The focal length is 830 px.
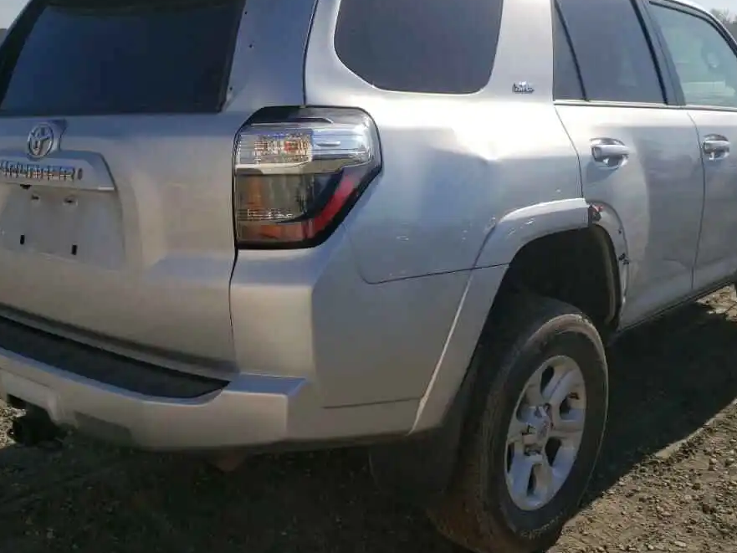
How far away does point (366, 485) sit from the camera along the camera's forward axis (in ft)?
10.6

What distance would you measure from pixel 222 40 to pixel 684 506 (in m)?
2.32

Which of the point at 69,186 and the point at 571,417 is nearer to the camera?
the point at 69,186

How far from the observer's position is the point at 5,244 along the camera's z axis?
8.59ft

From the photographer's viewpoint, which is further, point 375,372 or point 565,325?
point 565,325

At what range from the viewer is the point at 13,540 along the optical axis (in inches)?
114

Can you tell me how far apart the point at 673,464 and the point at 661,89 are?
1.60m

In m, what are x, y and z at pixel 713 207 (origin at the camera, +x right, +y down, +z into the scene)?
(1.54, -0.31, 3.61)

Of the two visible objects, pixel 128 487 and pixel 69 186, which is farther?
pixel 128 487

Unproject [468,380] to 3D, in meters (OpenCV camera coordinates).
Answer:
(0.30, 0.30, 2.43)

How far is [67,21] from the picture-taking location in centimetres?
271

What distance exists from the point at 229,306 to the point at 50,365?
0.65 meters

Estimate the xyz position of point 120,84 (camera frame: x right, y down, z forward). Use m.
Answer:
(-0.71, -0.55, 2.41)

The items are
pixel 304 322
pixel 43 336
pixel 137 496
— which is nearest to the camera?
pixel 304 322

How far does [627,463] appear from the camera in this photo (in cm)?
338

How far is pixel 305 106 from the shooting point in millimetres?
2071

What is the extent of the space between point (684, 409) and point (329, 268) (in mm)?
2510

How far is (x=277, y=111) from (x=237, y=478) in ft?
5.65

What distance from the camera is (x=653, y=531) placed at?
290cm

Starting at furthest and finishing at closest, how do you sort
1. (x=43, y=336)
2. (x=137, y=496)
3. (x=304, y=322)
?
(x=137, y=496)
(x=43, y=336)
(x=304, y=322)

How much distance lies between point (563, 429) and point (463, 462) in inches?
20.8

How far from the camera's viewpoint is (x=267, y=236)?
6.73ft

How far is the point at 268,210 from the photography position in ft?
6.72
